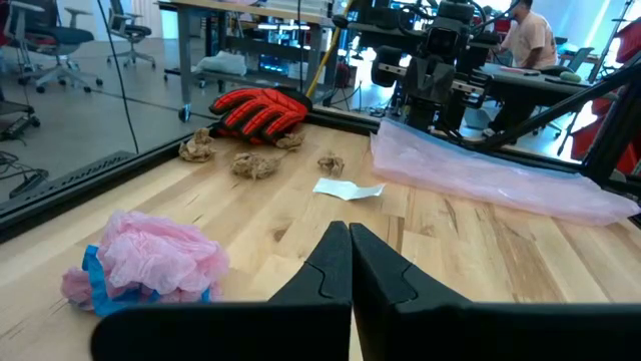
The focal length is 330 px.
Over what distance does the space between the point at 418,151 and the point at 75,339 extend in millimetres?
534

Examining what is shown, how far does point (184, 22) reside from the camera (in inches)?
103.79

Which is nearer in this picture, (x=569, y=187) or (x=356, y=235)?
(x=356, y=235)

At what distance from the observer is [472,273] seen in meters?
0.333

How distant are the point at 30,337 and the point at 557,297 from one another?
0.442 meters

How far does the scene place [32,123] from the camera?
2.204m

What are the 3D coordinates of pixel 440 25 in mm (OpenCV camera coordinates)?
(176, -237, 483)

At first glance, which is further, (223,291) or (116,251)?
(223,291)

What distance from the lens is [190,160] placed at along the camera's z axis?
47.4 cm

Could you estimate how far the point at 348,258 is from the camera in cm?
7.7

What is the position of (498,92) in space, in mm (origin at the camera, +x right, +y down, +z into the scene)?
(647, -335, 1190)

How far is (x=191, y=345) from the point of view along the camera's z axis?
35 millimetres

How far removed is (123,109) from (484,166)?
2.909 m

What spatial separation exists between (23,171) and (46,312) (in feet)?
6.623

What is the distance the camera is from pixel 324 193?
0.436 meters

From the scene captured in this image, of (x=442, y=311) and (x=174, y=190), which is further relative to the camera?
(x=174, y=190)

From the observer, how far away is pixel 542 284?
0.331 metres
